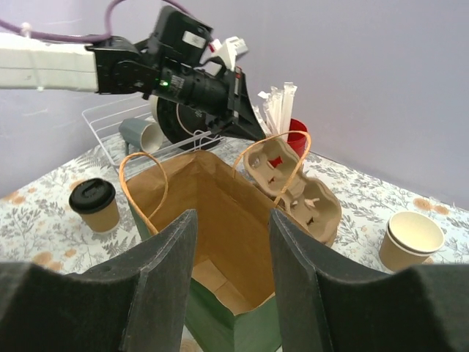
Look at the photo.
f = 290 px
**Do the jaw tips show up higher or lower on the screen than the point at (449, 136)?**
Lower

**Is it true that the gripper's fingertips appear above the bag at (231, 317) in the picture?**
Yes

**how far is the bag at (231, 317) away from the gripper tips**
Approx. 12.8 centimeters

